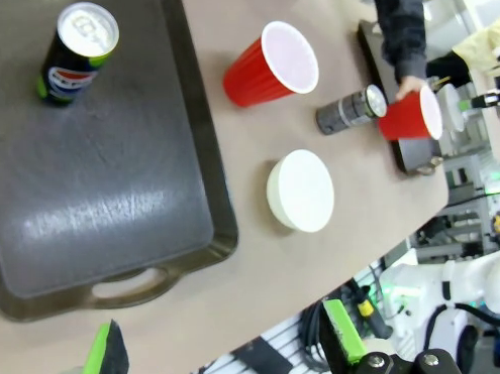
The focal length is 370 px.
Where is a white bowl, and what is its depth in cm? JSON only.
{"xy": [300, 192], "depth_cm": 51.4}
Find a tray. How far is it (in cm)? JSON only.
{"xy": [94, 192], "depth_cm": 38.0}
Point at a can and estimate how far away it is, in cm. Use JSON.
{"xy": [87, 35], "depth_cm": 27.5}
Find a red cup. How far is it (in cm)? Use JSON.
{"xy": [278, 67], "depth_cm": 45.2}
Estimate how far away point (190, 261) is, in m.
0.424
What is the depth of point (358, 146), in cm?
67.6
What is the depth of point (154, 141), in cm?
43.1
